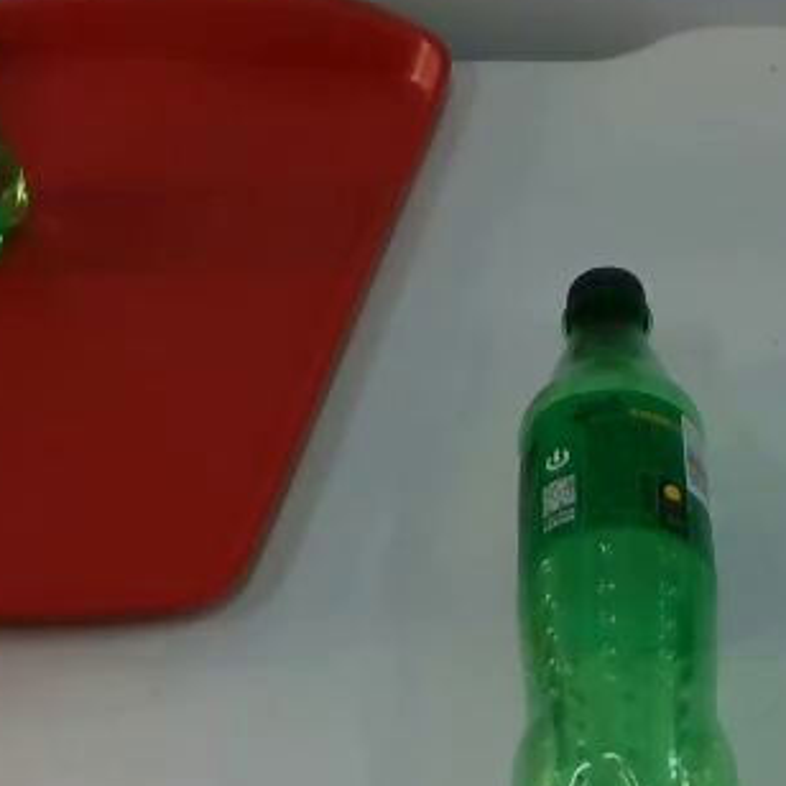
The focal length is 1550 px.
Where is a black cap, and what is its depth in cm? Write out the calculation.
Pixel: (603, 294)
Edges: (567, 301), (643, 299)
Span in the image = √((643 - 567)² + (301 - 299)²) = 76 px
Physical span ≈ 2.7 cm
Distance from the camera = focal length × physical span / span in the image = 1550 × 2.7 / 76 = 55.1 cm
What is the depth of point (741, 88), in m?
0.696
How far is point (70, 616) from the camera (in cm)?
51.9
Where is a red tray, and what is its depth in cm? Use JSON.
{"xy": [54, 435], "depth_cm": 57.6}
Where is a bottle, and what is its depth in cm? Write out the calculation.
Pixel: (626, 779)
Edges: (522, 600), (715, 581)
Span in the image = √((715 - 522)² + (600 - 581)²) = 194 px
Physical span ≈ 5.7 cm
Distance from the camera = focal length × physical span / span in the image = 1550 × 5.7 / 194 = 45.5 cm
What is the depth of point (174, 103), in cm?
71.5
